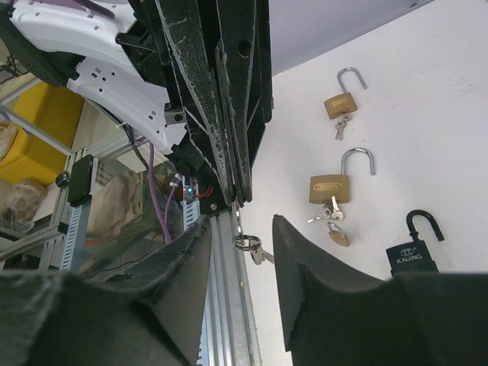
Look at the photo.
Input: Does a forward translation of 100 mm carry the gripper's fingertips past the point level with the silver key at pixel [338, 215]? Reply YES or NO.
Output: NO
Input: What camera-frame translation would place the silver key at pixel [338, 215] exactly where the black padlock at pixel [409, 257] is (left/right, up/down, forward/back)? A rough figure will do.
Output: Right by 69 mm, then down by 49 mm, then back by 93 mm
